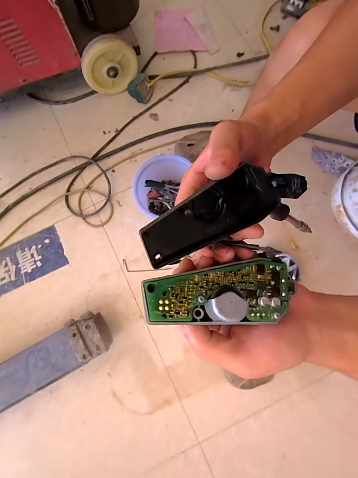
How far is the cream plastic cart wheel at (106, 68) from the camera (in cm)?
78.0
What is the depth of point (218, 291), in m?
0.15
